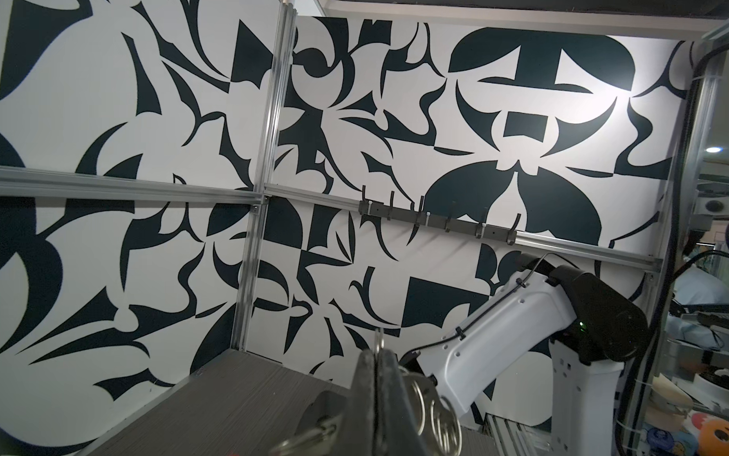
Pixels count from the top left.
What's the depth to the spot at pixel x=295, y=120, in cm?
77.6 cm.
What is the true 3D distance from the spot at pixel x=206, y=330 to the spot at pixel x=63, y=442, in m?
0.279 m.
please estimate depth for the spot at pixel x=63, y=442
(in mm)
457 mm.
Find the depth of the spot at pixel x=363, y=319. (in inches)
29.7 in.
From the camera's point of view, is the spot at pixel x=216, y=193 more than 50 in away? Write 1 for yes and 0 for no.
0
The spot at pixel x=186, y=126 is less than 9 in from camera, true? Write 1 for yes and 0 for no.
0
